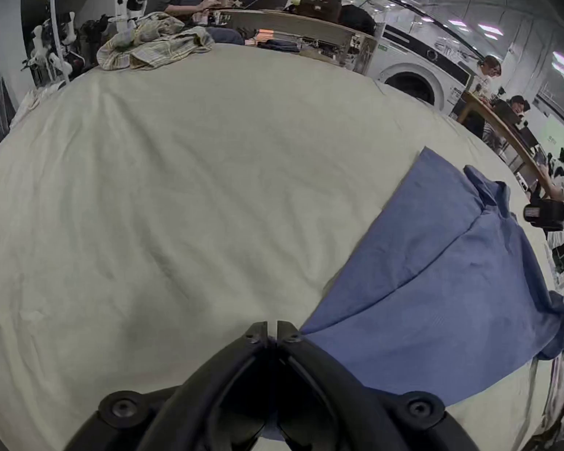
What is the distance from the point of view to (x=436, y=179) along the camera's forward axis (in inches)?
9.41

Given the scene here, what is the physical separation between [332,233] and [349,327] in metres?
0.072

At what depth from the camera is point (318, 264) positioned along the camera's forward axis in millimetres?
145

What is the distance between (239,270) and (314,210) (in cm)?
7.9

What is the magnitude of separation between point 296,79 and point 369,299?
42.0 cm

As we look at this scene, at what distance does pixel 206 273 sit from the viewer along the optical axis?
126 millimetres

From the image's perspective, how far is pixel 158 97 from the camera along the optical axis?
0.243m

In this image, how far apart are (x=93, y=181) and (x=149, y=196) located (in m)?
0.077

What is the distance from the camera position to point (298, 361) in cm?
7.0

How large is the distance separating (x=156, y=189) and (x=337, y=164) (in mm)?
178

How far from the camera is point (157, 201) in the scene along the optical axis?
0.482ft

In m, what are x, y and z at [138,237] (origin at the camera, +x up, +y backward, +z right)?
(-0.008, -0.128, -0.105)

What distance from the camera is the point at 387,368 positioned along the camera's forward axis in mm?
104

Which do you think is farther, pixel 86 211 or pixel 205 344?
pixel 86 211

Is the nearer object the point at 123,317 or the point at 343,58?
the point at 123,317

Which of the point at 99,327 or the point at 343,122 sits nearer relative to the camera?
the point at 99,327

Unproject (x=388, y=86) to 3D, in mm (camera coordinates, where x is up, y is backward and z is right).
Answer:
(504, -584, 391)

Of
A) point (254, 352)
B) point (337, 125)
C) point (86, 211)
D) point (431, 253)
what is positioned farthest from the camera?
point (337, 125)

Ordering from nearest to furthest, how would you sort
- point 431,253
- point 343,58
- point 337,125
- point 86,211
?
point 86,211 → point 431,253 → point 337,125 → point 343,58

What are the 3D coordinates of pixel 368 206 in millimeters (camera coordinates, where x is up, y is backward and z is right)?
(18, -186, 82)

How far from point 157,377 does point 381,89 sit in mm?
753

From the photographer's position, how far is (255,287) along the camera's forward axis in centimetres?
12.7

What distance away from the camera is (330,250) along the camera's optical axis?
0.500 ft
